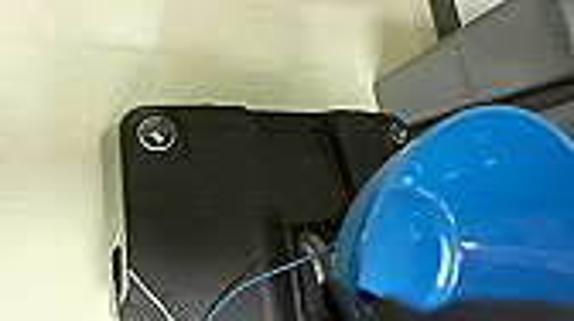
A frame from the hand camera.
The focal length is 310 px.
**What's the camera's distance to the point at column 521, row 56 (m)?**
About 0.772 m.

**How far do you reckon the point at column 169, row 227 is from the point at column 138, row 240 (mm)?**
The distance is about 43 mm.

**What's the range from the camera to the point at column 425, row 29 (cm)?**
It's 126.9 cm away.

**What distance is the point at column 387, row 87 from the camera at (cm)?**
The depth is 103.0 cm.

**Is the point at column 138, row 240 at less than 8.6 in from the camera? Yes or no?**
No.

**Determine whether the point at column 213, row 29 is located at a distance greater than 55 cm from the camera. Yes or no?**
Yes.

